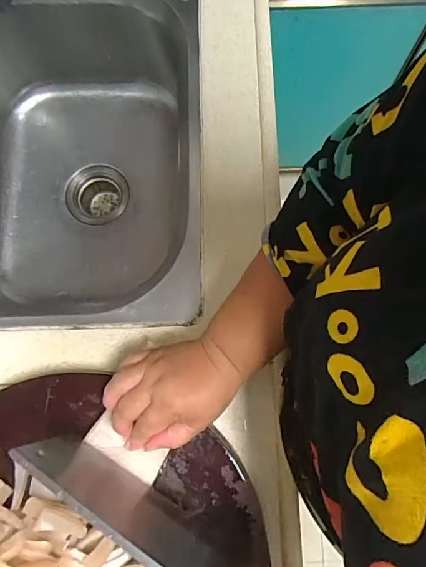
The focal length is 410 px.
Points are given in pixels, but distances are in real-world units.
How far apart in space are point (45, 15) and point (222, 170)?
0.392 m

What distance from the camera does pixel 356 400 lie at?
0.713ft

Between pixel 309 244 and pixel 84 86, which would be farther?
pixel 84 86

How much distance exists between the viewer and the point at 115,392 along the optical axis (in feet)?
1.225

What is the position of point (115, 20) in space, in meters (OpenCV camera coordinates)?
(-0.145, -0.398, 0.618)

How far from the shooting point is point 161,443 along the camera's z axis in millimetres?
378

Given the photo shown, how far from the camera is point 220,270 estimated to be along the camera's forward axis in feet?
1.587

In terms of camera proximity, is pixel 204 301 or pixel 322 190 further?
pixel 204 301

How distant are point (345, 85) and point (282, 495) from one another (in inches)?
31.83

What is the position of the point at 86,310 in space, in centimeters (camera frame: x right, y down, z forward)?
(-20.2, 4.3, 67.9)

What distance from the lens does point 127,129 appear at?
2.473ft

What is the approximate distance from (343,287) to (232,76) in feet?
1.332

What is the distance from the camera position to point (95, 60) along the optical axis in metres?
0.704

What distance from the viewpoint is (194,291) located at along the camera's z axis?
47.9 centimetres

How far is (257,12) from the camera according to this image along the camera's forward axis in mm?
551

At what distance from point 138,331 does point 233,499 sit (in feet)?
0.657

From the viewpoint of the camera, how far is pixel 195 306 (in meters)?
0.477

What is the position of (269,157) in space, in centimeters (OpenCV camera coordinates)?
(7.2, -15.7, 50.0)

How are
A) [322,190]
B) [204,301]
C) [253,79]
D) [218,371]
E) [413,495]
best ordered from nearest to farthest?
[413,495]
[322,190]
[218,371]
[204,301]
[253,79]

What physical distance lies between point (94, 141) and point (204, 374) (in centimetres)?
57.2

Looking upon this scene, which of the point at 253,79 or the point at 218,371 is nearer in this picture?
the point at 218,371

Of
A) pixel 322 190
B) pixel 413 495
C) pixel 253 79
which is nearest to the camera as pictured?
pixel 413 495

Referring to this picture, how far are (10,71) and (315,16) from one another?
52.9cm
